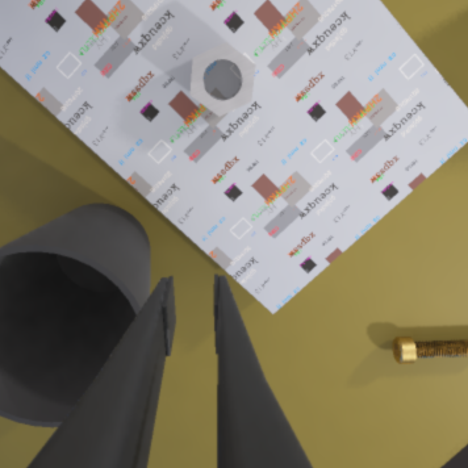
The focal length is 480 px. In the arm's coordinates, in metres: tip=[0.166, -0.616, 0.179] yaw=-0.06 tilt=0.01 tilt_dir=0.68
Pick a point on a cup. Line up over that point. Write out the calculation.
Cup: pixel (45, 313)
Going straight down, the gripper lands at: (204, 188)
Gap right in the picture ≈ -0.096 m
Gap up in the picture ≈ -0.068 m
Picture right, in the arm's axes = (cos(yaw), sin(yaw)) = (cos(-0.06), sin(-0.06)) = (0.998, -0.060)
Picture up, in the arm's axes = (-sin(yaw), cos(yaw)) = (0.060, 0.998)
Move = gap right × picture right + gap up × picture up = -0.096 × (0.998, -0.060) + (-0.068) × (0.060, 0.998) = (-0.100, -0.062) m
Target = tip + move = (0.166, -0.616) + (-0.100, -0.062) = (0.066, -0.678) m
Distance to move = √((-0.100)² + (-0.062)²) = 0.118 m
Lined up before moving (within 0.02 m)? 0.118 ≥ 0.02, so no
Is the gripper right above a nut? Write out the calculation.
Nut: pixel (246, 79)
Going straight down, the gripper lands at: (204, 188)
Gap right in the picture ≈ 0.024 m
Gap up in the picture ≈ 0.061 m
Picture right, in the arm's axes = (cos(yaw), sin(yaw)) = (cos(-0.06), sin(-0.06)) = (0.998, -0.060)
Picture up, in the arm's axes = (-sin(yaw), cos(yaw)) = (0.060, 0.998)
Move = gap right × picture right + gap up × picture up = 0.024 × (0.998, -0.060) + 0.061 × (0.060, 0.998) = (0.028, 0.059) m
Target = tip + move = (0.166, -0.616) + (0.028, 0.059) = (0.194, -0.557) m
Distance to move = √(0.028² + 0.059²) = 0.065 m
Lined up (within 0.02 m)? 0.065 ≥ 0.02, so no
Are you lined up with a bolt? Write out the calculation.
Bolt: pixel (442, 349)
Going straight down, the gripper lands at: (204, 188)
Gap right in the picture ≈ 0.160 m
Gap up in the picture ≈ -0.124 m
Picture right, in the arm's axes = (cos(yaw), sin(yaw)) = (cos(-0.06), sin(-0.06)) = (0.998, -0.060)
Picture up, in the arm's axes = (-sin(yaw), cos(yaw)) = (0.060, 0.998)
Move = gap right × picture right + gap up × picture up = 0.160 × (0.998, -0.060) + (-0.124) × (0.060, 0.998) = (0.152, -0.133) m
Target = tip + move = (0.166, -0.616) + (0.152, -0.133) = (0.318, -0.749) m
Distance to move = √(0.152² + (-0.133)²) = 0.202 m
Lined up (within 0.02 m)? 0.202 ≥ 0.02, so no
